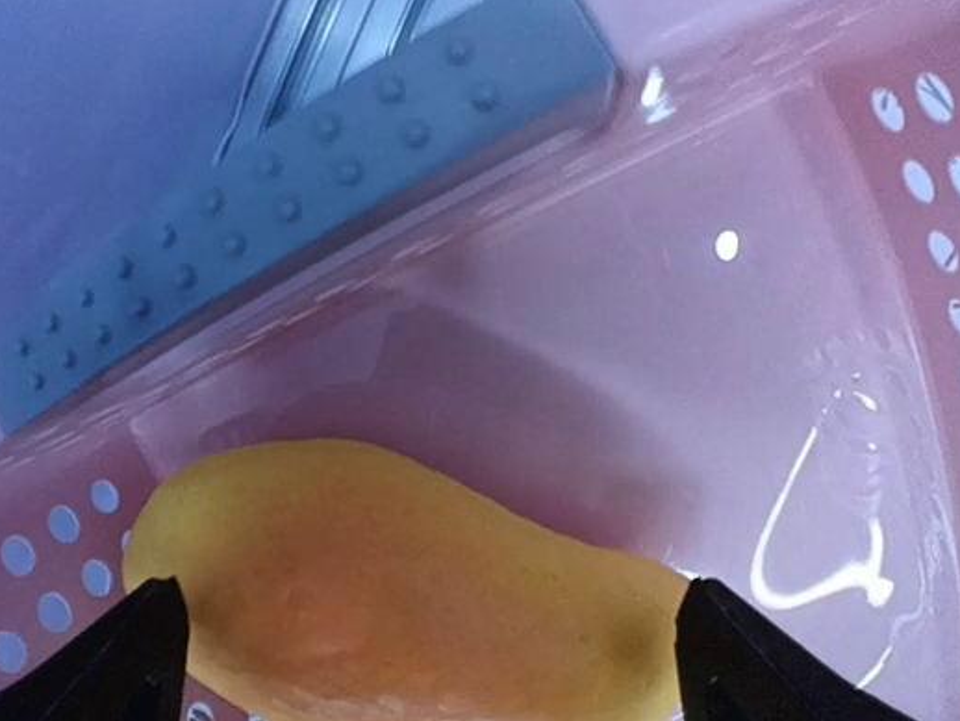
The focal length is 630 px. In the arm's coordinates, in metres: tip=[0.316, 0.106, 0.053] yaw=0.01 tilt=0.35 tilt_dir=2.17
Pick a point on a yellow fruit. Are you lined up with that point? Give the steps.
Yellow fruit: at (401, 595)
Where the gripper would land: (431, 618)
Gap right in the picture: about -0.005 m
Gap up in the picture: about 0.004 m
Picture right, in the arm's axes = (cos(yaw), sin(yaw)) = (cos(0.01), sin(0.01)) = (1.000, 0.010)
Picture up, in the arm's axes = (-sin(yaw), cos(yaw)) = (-0.010, 1.000)
Move = gap right * picture right + gap up * picture up = -0.005 * (1.000, 0.010) + 0.004 * (-0.010, 1.000) = (-0.005, 0.004) m
Target = tip + move = (0.316, 0.106) + (-0.005, 0.004) = (0.311, 0.110) m
Length of the move = sqrt((-0.005)^2 + 0.004^2) = 0.006 m
Lined up (within 0.02 m)? 0.006 < 0.02, so yes
